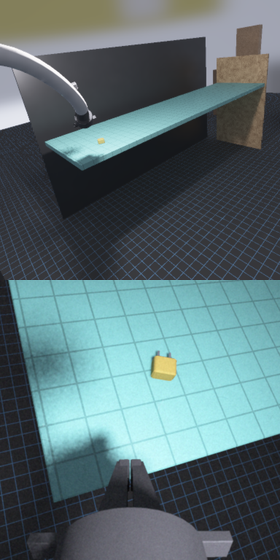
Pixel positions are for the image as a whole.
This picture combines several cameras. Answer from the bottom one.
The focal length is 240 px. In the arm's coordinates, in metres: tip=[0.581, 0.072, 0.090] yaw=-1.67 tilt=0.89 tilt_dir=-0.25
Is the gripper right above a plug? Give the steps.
Plug: pixel (163, 367)
Where the gripper would land if lowered straight down: (108, 479)
Offset right in the image ≈ 0.077 m
Offset up in the image ≈ 0.162 m
Image right, in the arm's axes = (cos(yaw), sin(yaw)) = (cos(-1.67), sin(-1.67)) = (-0.099, -0.995)
Image up, in the arm's axes = (-sin(yaw), cos(yaw)) = (0.995, -0.099)
Move = offset right × image right + offset up × image up = 0.077 × (-0.099, -0.995) + 0.162 × (0.995, -0.099) = (0.154, -0.093) m
Target = tip + move = (0.581, 0.072) + (0.154, -0.093) = (0.735, -0.021) m
Distance to move = √(0.154² + (-0.093)²) = 0.180 m
Lined up (within 0.02 m)? 0.180 ≥ 0.02, so no
